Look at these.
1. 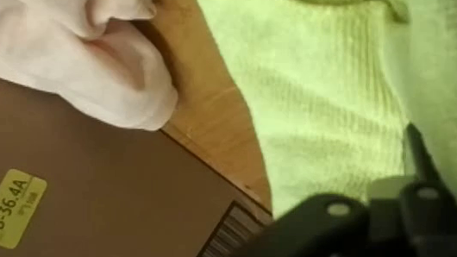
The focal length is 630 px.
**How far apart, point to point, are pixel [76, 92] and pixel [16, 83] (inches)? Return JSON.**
{"result_in": 3.6}

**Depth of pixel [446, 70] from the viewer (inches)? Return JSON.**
{"result_in": 5.1}

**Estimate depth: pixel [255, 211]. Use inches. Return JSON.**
{"result_in": 20.1}

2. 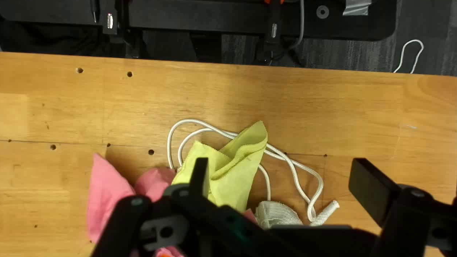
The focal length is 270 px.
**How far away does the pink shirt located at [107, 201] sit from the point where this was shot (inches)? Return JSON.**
{"result_in": 15.7}

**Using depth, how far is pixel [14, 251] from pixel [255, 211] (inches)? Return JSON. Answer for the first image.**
{"result_in": 6.7}

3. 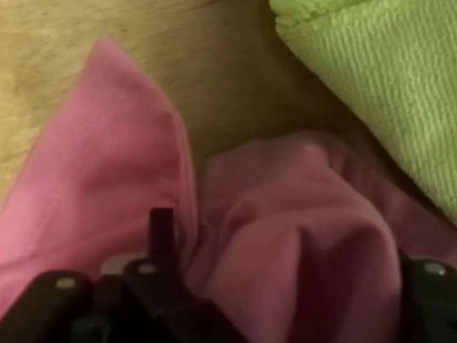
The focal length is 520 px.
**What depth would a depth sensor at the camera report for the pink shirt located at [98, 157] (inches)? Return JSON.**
{"result_in": 6.8}

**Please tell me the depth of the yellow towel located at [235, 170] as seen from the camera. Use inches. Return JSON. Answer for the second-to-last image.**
{"result_in": 14.5}

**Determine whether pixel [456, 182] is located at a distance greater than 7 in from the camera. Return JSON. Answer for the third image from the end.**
{"result": false}

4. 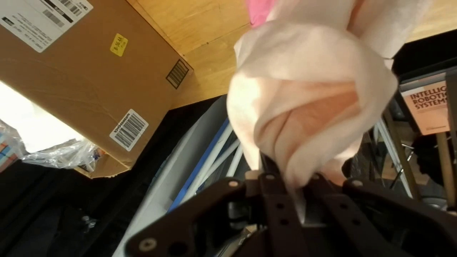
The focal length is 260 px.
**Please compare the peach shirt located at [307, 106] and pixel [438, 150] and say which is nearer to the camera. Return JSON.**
{"result": "peach shirt located at [307, 106]"}

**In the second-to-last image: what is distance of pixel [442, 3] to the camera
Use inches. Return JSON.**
{"result_in": 5.9}

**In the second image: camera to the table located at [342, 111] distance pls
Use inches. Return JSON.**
{"result_in": 17.3}

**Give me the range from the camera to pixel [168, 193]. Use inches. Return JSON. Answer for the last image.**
{"result_in": 52.8}

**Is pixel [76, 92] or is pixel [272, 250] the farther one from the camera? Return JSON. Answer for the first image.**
{"result": "pixel [76, 92]"}

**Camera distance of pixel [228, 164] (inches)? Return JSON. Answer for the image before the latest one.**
{"result_in": 7.1}

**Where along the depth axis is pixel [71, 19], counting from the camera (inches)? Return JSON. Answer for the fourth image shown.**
{"result_in": 19.6}

